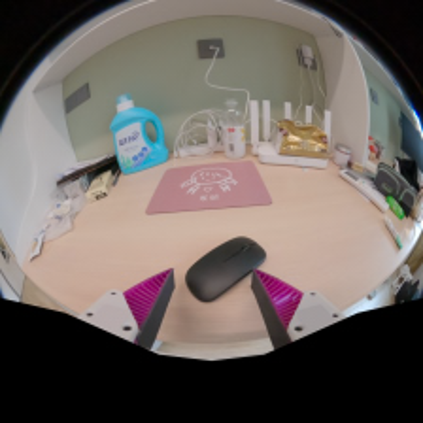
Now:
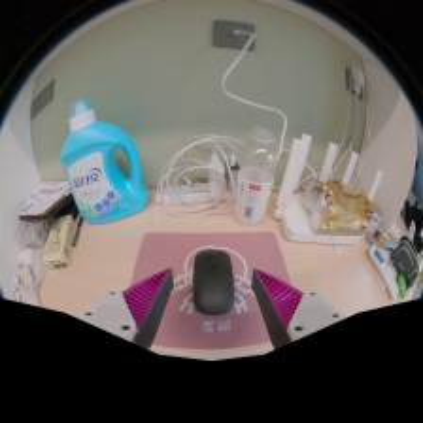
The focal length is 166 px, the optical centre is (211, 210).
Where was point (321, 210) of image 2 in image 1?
[281, 140]
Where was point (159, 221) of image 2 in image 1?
[176, 164]
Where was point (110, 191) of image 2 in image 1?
[144, 146]
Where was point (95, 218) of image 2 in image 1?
[131, 167]
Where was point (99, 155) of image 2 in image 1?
[137, 124]
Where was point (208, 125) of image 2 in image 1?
[204, 106]
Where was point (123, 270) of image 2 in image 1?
[151, 185]
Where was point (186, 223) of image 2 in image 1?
[193, 162]
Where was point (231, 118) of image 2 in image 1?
[217, 99]
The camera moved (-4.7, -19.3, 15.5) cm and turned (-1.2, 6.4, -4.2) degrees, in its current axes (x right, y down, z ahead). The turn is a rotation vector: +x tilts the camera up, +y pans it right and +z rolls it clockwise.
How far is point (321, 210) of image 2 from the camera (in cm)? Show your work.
Same point in image 1: (281, 140)
Lens distortion: too large to triangulate
Estimated depth: about 25.8 cm
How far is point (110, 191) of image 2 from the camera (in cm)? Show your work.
Same point in image 1: (144, 146)
Lens distortion: too large to triangulate
Estimated depth: about 28.8 cm
